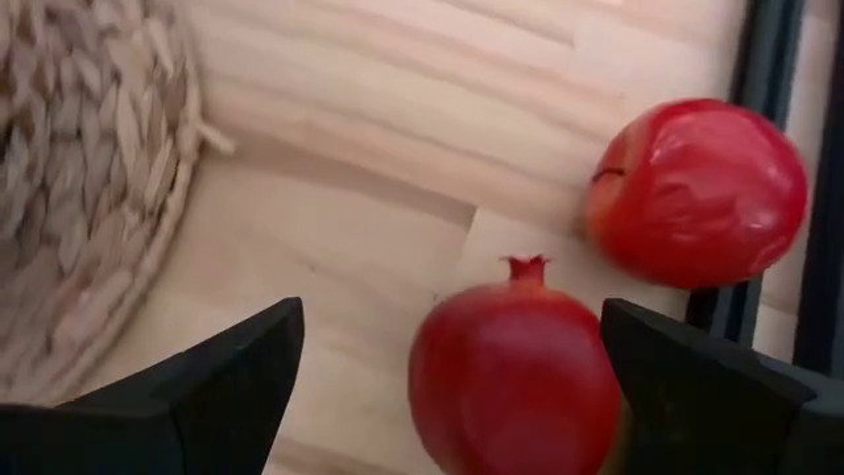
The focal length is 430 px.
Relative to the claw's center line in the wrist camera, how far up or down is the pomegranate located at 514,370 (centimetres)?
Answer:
Down by 3.2cm
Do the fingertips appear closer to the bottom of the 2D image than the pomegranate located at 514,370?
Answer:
No
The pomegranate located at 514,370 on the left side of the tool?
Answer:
No
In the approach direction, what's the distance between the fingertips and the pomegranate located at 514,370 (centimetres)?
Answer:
1.8cm
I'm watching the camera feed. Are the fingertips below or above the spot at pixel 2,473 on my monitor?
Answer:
Above
